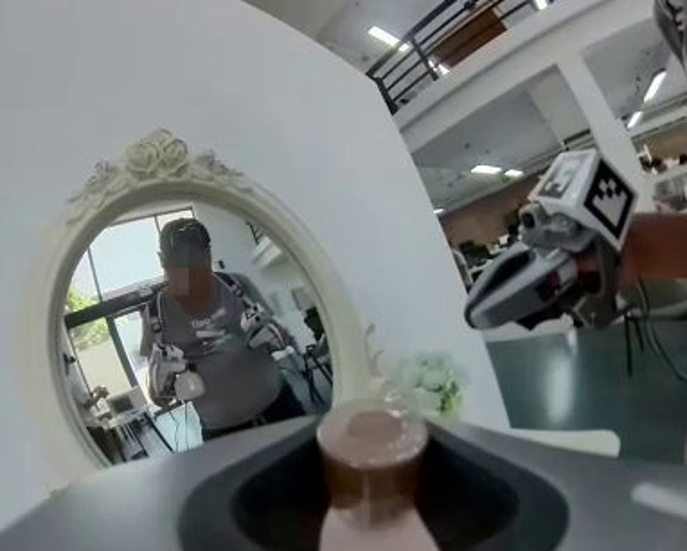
Question: From where this photo was taken, how far away is the point at column 196, row 132, in metres? Return JSON.
Answer: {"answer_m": 0.434}

Question: Give the depth of the point at column 443, row 447 relative to the camera. Use metres. Return JSON.
Answer: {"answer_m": 0.077}

Question: What depth would a depth sensor at the camera report for the point at column 594, row 188, in metres? Return JSON.
Answer: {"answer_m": 0.168}

Question: Of the point at column 502, row 49 and the point at column 565, row 272, which lies nearer to the camera? Return JSON.
Answer: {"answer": "point at column 565, row 272"}

Question: What is the distance between the camera and the point at column 344, row 397, in metres? Return JSON.
Answer: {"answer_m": 0.513}

Question: The point at column 196, row 132 from the point at column 443, row 447, distance, in metres? Return JSON.
Answer: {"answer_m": 0.565}

